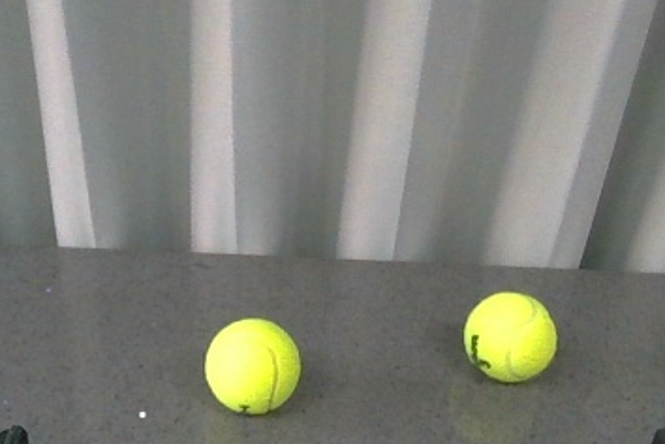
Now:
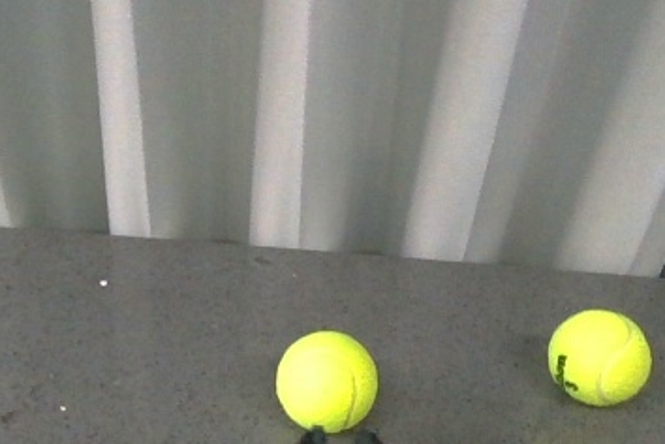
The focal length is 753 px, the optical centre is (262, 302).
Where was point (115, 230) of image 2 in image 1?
[62, 242]
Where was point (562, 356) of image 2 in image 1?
[475, 336]
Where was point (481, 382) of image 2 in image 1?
[404, 366]
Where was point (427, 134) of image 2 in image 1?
[351, 140]
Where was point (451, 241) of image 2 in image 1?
[380, 241]
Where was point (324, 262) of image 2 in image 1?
[260, 265]
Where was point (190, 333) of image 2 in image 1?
[130, 332]
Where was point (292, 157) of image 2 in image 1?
[224, 165]
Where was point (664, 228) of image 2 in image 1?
[577, 222]
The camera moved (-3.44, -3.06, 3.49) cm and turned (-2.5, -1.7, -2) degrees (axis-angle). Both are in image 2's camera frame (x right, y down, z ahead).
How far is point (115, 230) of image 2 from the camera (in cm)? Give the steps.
Match in image 1: (62, 242)
Lens distortion: small
Without the rotation = (62, 242) rotated by (2.5, 1.7, 2) degrees = (88, 203)
Disparity in x = 88 − 115 = -27 px
Pixels from centre = 88 − 262 = -174 px
Depth = (focal length × move right − pixels from centre × move ahead) ÷ disparity = (753 × (-3.44) − (-174) × 3.49) ÷ (-27) = (-2590.32 − (-607.26)) ÷ (-27) = -1983.06 ÷ (-27) = 73.4 cm
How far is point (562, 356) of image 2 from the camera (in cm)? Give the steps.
Match in image 1: (475, 336)
Lens distortion: small
Without the rotation = (475, 336) rotated by (2.5, 1.7, 2) degrees = (498, 311)
Disparity in x = 498 − 562 = -64 px
Pixels from centre = 498 − 262 = 236 px
Depth = (focal length × move right − pixels from centre × move ahead) ÷ disparity = (753 × (-3.44) − 236 × 3.49) ÷ (-64) = (-2590.32 − 823.64) ÷ (-64) = -3413.96 ÷ (-64) = 53.3 cm
